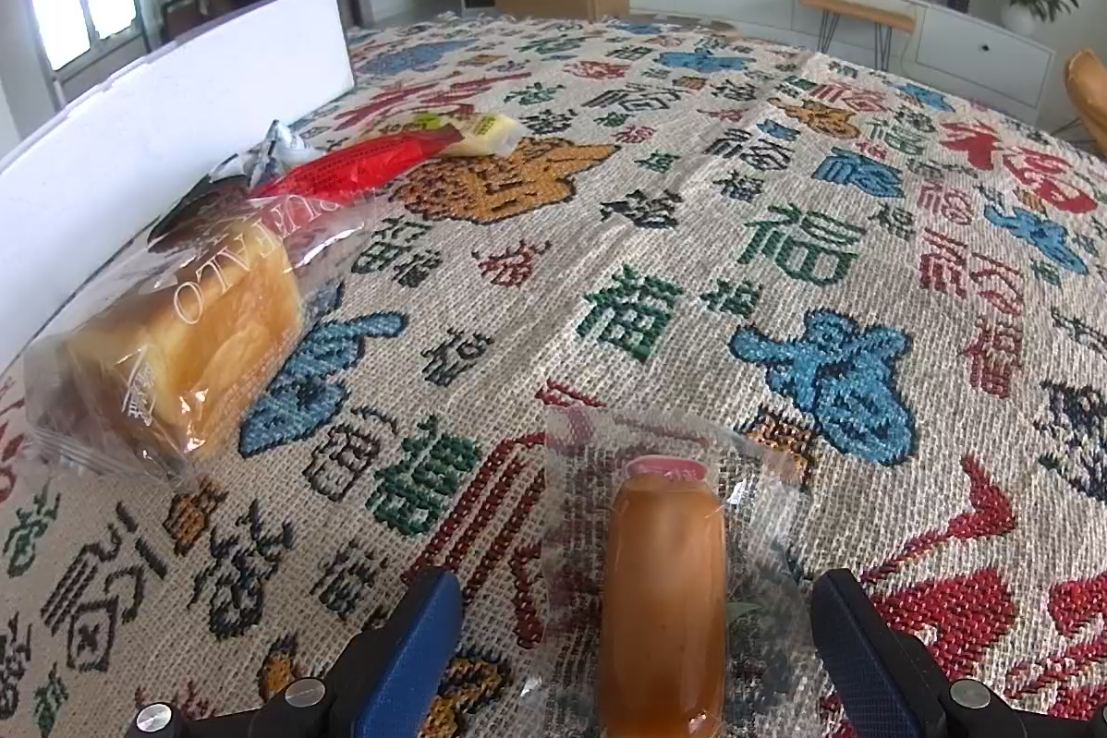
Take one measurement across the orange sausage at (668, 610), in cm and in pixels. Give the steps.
True span ≈ 2.2 cm
Edge pixels: (602, 607), (724, 613)
Span in pixels = sqrt((724 - 602)^2 + (613 - 607)^2) = 122 px
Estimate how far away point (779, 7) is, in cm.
199.1
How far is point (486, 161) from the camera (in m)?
0.249
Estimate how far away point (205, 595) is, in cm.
11.4
